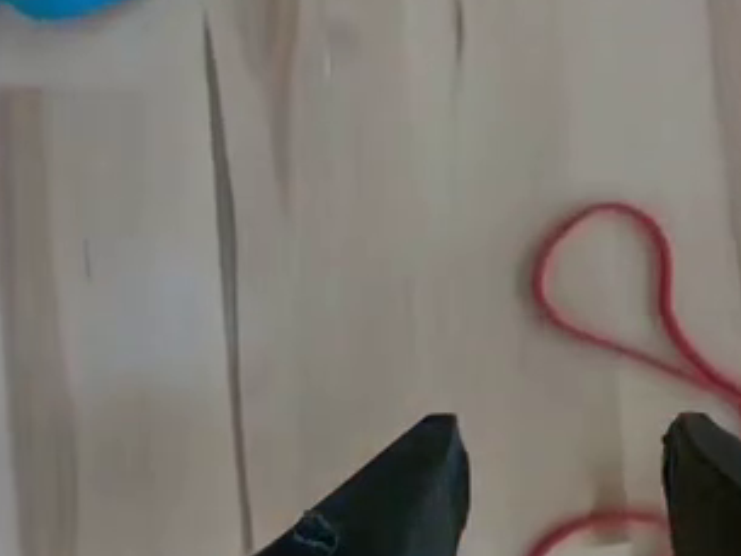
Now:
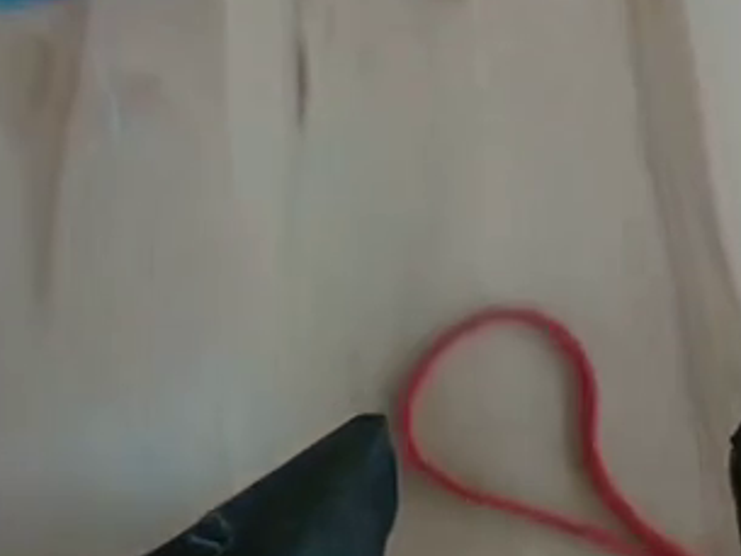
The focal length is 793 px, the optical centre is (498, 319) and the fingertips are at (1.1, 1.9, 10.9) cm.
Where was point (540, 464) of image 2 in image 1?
[630, 315]
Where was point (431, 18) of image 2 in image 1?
out of view
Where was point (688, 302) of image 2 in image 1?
[739, 200]
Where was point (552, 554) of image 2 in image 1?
[638, 376]
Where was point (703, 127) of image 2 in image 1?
out of view
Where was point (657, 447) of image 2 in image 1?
[714, 306]
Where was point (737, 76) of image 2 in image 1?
out of view
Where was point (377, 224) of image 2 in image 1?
[515, 140]
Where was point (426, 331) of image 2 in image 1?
[549, 220]
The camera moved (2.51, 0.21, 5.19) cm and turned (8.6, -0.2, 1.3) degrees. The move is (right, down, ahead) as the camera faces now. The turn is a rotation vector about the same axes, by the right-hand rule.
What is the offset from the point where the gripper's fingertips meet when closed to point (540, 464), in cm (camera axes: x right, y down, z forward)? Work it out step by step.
Match in image 1: (630, 315)
Lens distortion: small
Corrected for the turn = (630, 315) rotated by (-8.6, 0.2, -1.3) degrees = (635, 432)
Shift in x = 635 - 540 = 95 px
Pixels from centre = 635 - 498 = 137 px
Depth = (focal length * move right - pixels from centre * move ahead) / shift = (793 * 2.51 - 137 * 5.19) / 95 = (1990.43 - 711.03) / 95 = 1279.4 / 95 = 13.5 cm
Right of the camera = (x - centre x) * depth / focal length = (540 - 498) * 13.5 / 793 = 0.7 cm
Down from the camera = (y - centre y) * depth / focal length = (464 - 319) * 13.5 / 793 = 2.5 cm
From the fingertips = (right, down, depth) - fingertips = (0.7, 2.5, 13.5) - (1.1, 1.9, 10.9) = (-0.4, 0.6, 2.6) cm
Between the fingers? no
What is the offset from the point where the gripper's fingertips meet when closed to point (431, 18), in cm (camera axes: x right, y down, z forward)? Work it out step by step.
Match in image 1: out of view, so can't triangulate
Depth by eye: about 14.5 cm
Right of the camera = (x - centre x) * depth / focal length = (431 - 498) * 14.5 / 793 = -1.2 cm
Down from the camera = (y - centre y) * depth / focal length = (18 - 319) * 14.5 / 793 = -5.5 cm
From the fingertips = (right, down, depth) - fingertips = (-1.2, -5.5, 14.5) - (1.1, 1.9, 10.9) = (-2.3, -7.4, 3.6) cm
Between the fingers? no
